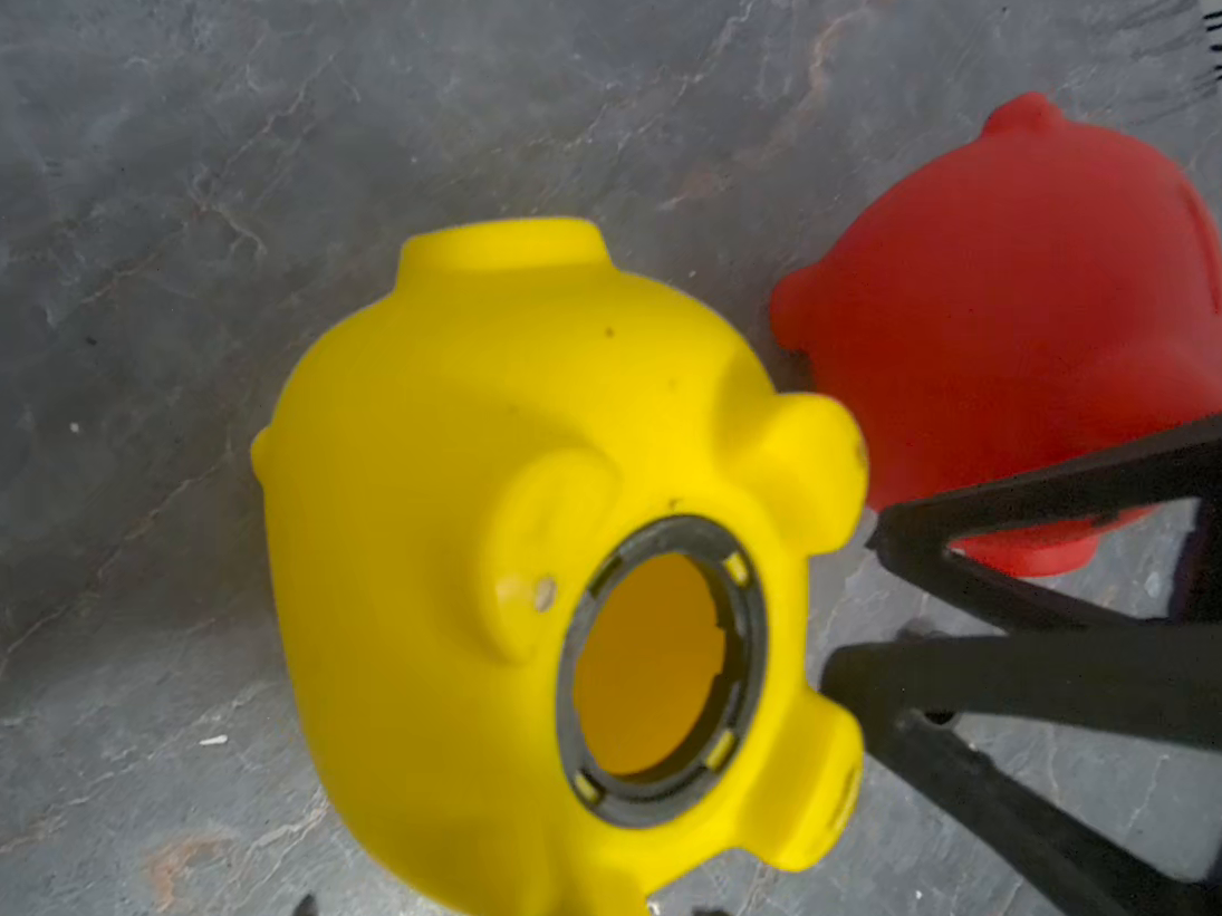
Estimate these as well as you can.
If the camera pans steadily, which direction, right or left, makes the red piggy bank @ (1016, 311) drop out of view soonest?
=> left
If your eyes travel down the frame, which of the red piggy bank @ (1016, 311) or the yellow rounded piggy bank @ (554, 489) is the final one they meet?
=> the yellow rounded piggy bank
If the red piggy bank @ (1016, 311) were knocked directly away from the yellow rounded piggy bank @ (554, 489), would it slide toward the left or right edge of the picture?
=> right
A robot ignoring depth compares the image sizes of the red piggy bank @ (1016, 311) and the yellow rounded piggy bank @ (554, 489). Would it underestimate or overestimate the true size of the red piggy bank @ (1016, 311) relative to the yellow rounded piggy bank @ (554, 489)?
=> underestimate
